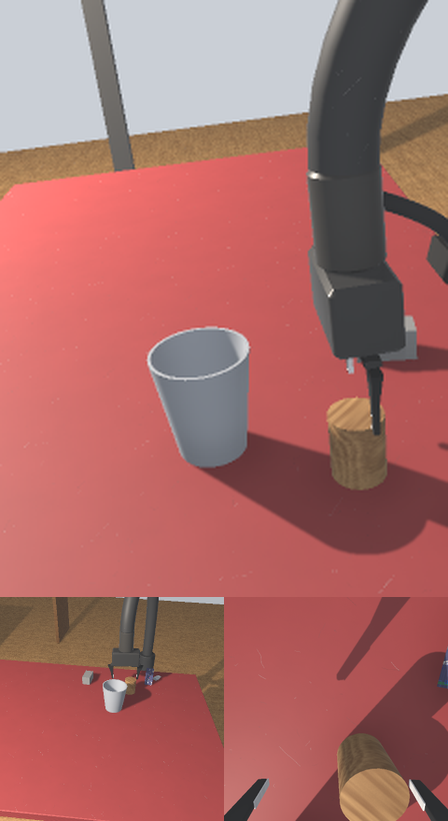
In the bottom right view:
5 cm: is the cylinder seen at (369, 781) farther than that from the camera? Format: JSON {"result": true}
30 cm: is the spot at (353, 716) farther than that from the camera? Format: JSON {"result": false}
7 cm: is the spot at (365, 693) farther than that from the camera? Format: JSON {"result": true}
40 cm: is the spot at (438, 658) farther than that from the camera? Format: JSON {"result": false}
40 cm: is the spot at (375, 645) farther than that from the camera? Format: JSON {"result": false}
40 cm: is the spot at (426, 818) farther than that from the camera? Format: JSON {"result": false}
